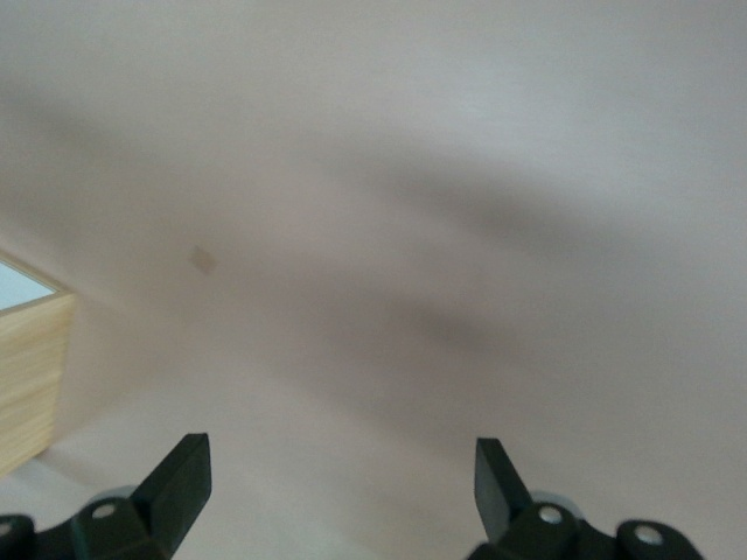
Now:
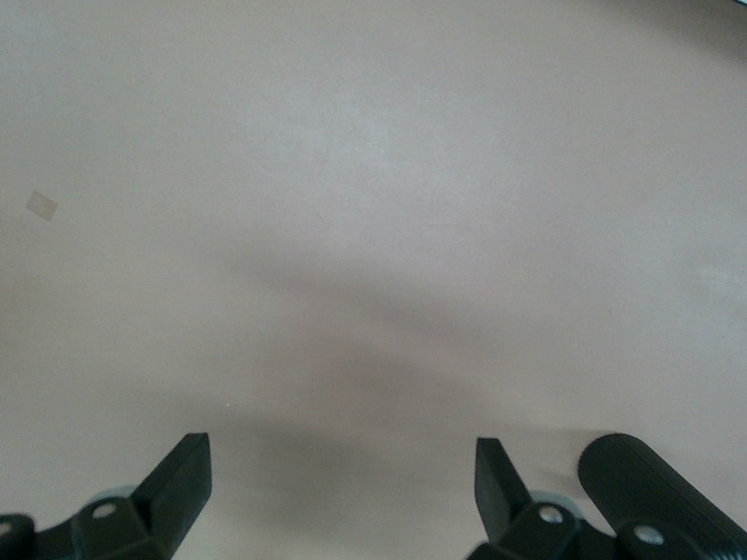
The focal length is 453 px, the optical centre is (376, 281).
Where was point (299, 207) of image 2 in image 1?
[470, 289]
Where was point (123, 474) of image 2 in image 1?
[261, 516]
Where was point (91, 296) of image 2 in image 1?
[241, 352]
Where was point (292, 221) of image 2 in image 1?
[460, 304]
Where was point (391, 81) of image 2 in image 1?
[616, 142]
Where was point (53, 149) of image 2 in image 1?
[210, 203]
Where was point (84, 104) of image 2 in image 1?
[242, 156]
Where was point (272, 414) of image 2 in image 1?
[412, 497]
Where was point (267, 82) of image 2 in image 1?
[448, 138]
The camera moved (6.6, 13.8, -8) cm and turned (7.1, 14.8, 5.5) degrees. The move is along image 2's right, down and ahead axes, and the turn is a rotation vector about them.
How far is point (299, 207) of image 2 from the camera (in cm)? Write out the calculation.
Match in image 1: (470, 289)
Lens distortion: small
Corrected for the turn = (470, 289) rotated by (-7.1, -14.8, -5.5) degrees = (355, 342)
Disparity in y = 342 − 207 = 135 px
Pixels from centre = 342 − 281 = 61 px
Depth = (focal length × move down − pixels from centre × move ahead) / disparity = (453 × 13.8 − 61 × (-8)) / 135 = (6251.4 − (-488)) / 135 = 6739.4 / 135 = 49.9 cm
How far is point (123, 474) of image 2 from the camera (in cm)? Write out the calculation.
Match in image 1: (261, 516)
Lens distortion: small
Corrected for the turn = (261, 516) rotated by (-7.1, -14.8, -5.5) degrees = (140, 642)
Disparity in y = 642 − 474 = 168 px
Pixels from centre = 642 − 281 = 361 px
Depth = (focal length × move down − pixels from centre × move ahead) / disparity = (453 × 13.8 − 361 × (-8)) / 168 = (6251.4 − (-2888)) / 168 = 9139.4 / 168 = 54.4 cm
